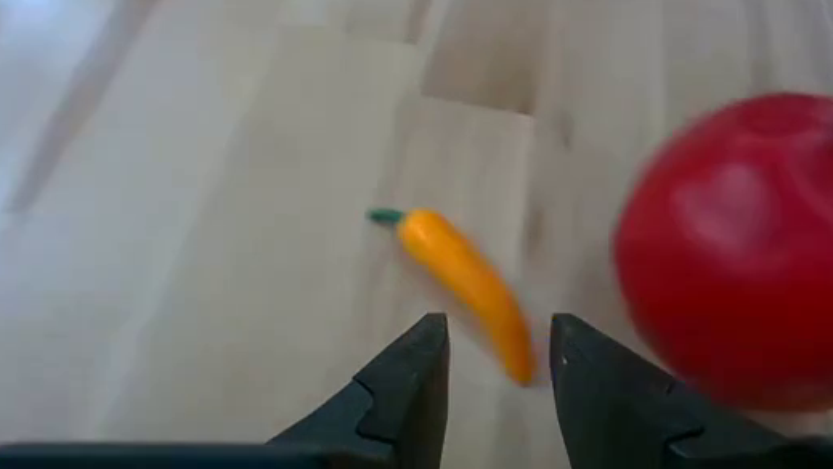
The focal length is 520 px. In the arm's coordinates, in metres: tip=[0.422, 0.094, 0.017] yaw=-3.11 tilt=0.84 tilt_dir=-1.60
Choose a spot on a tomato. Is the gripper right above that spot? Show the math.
Tomato: at (795, 293)
Spot straight below the gripper: (491, 373)
Gap right in the image ≈ 0.046 m
Gap up in the image ≈ 0.001 m
Image right, in the arm's axes = (cos(yaw), sin(yaw)) = (cos(-3.11), sin(-3.11)) = (-1.000, -0.032)
Image up, in the arm's axes = (-sin(yaw), cos(yaw)) = (0.032, -1.000)
Move = gap right × image right + gap up × image up = 0.046 × (-1.000, -0.032) + 0.001 × (0.032, -1.000) = (-0.046, -0.002) m
Target = tip + move = (0.422, 0.094) + (-0.046, -0.002) = (0.376, 0.092) m
Distance to move = √((-0.046)² + (-0.002)²) = 0.046 m
Lined up (within 0.02 m)? 0.046 ≥ 0.02, so no
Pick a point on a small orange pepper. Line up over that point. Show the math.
Small orange pepper: at (438, 246)
Spot straight below the gripper: (491, 373)
Gap right in the image ≈ -0.014 m
Gap up in the image ≈ 0.030 m
Image right, in the arm's axes = (cos(yaw), sin(yaw)) = (cos(-3.11), sin(-3.11)) = (-1.000, -0.032)
Image up, in the arm's axes = (-sin(yaw), cos(yaw)) = (0.032, -1.000)
Move = gap right × image right + gap up × image up = -0.014 × (-1.000, -0.032) + 0.030 × (0.032, -1.000) = (0.015, -0.030) m
Target = tip + move = (0.422, 0.094) + (0.015, -0.030) = (0.437, 0.064) m
Distance to move = √(0.015² + (-0.030)²) = 0.034 m
Lined up already (within 0.02 m)? 0.034 ≥ 0.02, so no
